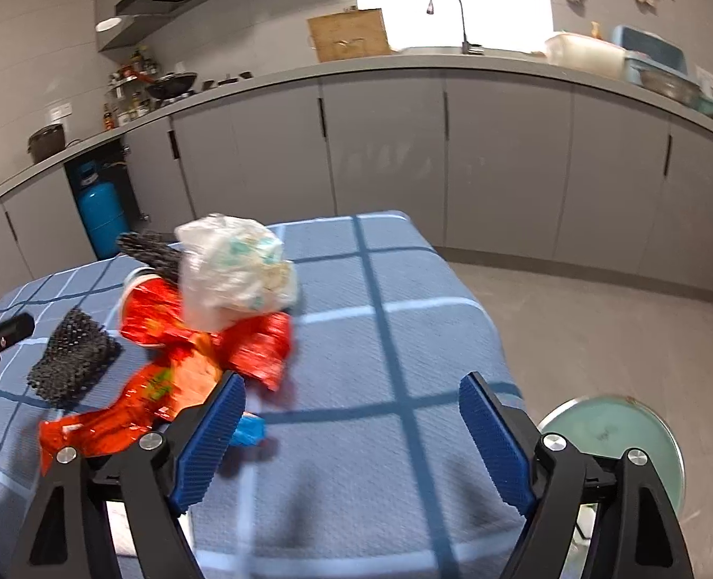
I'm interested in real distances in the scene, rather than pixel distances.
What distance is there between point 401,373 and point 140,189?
1.970 meters

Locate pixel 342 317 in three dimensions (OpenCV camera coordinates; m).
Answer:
(-0.013, 0.025, 0.290)

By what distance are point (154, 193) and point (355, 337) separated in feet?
5.896

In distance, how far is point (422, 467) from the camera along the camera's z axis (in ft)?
0.557

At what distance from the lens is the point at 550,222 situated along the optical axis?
995 mm

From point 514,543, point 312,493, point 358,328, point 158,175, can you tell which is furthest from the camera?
point 158,175

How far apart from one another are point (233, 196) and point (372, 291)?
1288mm

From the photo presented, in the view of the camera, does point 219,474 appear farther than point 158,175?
No

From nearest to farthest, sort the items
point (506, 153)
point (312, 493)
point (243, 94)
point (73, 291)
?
point (312, 493)
point (73, 291)
point (506, 153)
point (243, 94)

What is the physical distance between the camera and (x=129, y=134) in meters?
1.340

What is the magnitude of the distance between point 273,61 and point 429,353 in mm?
1863

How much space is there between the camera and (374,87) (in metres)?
0.933

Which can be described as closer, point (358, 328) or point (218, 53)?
point (358, 328)

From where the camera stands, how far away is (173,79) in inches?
51.27

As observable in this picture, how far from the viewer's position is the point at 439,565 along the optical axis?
11.7 centimetres

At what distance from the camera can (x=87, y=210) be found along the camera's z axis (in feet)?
4.385

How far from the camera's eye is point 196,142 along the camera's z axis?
1268 mm

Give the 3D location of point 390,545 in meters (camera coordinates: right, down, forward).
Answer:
(0.018, 0.133, 0.131)

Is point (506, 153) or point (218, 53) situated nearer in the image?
point (506, 153)

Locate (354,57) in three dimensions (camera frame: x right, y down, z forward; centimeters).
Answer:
(-0.4, -106.3, 122.6)

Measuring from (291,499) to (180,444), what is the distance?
0.123 m

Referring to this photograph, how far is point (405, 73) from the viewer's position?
875 millimetres

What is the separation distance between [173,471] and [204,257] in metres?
0.135
